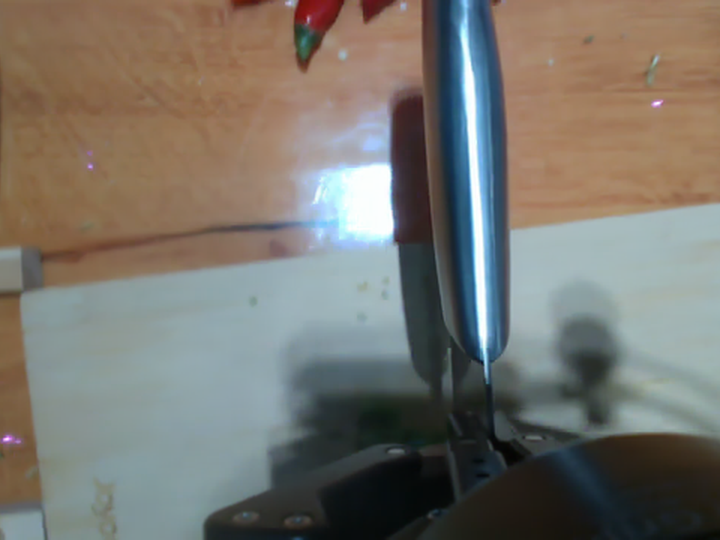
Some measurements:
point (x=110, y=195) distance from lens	31.3 centimeters
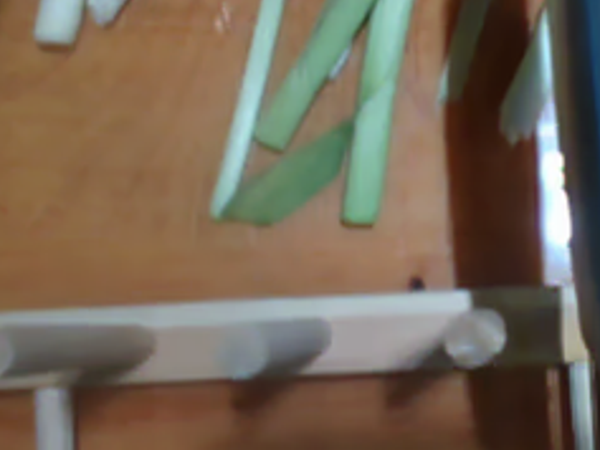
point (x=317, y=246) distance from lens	29.6 centimeters
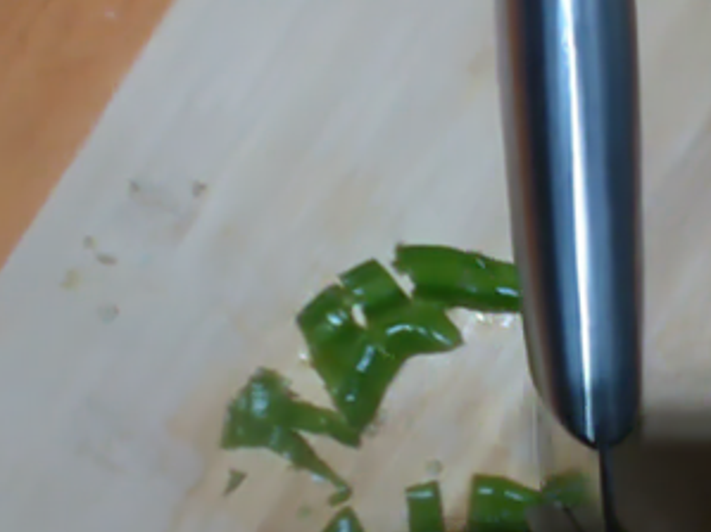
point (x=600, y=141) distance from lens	15.3 centimeters
